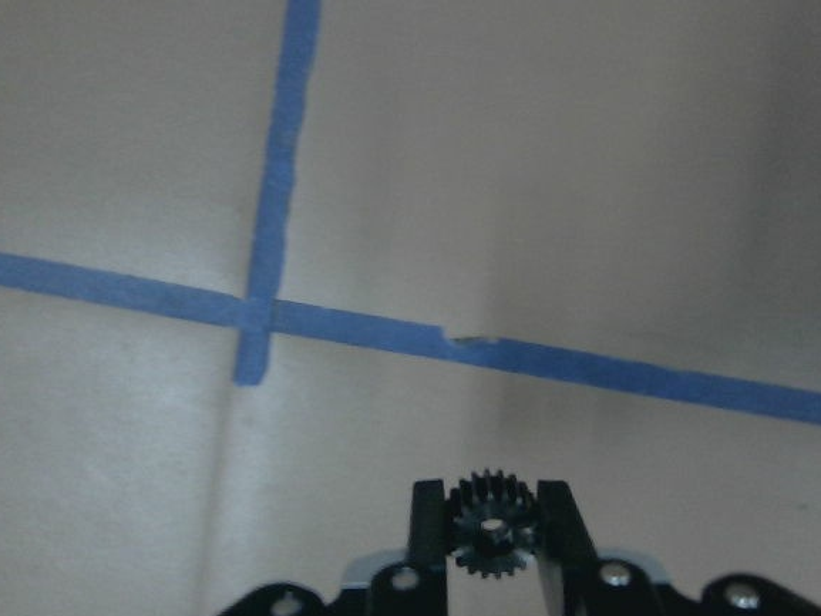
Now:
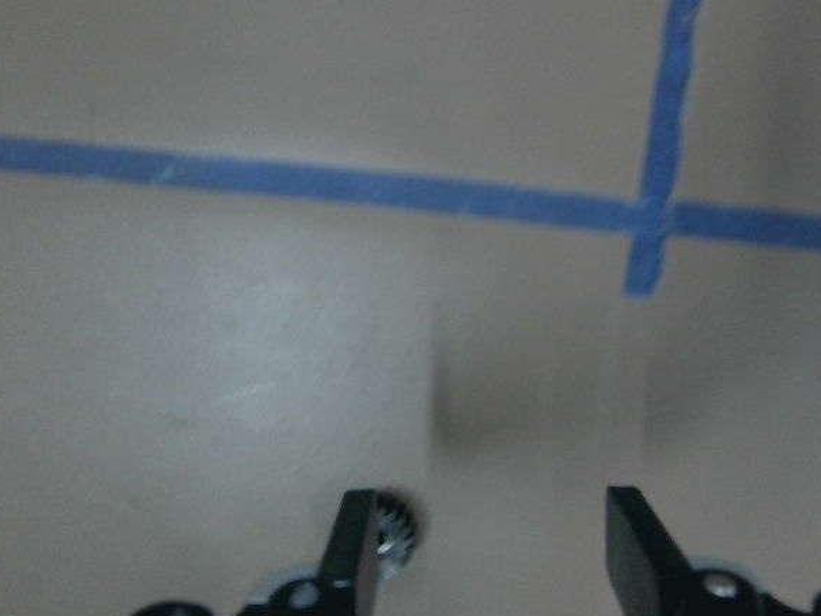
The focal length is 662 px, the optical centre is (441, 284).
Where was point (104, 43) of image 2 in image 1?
out of view
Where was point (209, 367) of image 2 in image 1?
out of view
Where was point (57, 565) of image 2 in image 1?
out of view
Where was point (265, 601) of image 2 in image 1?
on the gripper
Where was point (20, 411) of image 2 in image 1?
out of view
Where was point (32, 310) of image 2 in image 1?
out of view
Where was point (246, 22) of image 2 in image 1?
out of view
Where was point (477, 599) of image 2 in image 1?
out of view
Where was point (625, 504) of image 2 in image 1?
on the gripper
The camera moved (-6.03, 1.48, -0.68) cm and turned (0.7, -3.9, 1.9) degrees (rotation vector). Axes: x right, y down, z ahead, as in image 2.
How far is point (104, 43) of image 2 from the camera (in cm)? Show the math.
Same point in image 1: out of view, so can't triangulate
Depth by eye ≈ 20.2 cm
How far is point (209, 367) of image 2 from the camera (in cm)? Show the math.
Same point in image 1: out of view, so can't triangulate
Depth by eye ≈ 20.9 cm
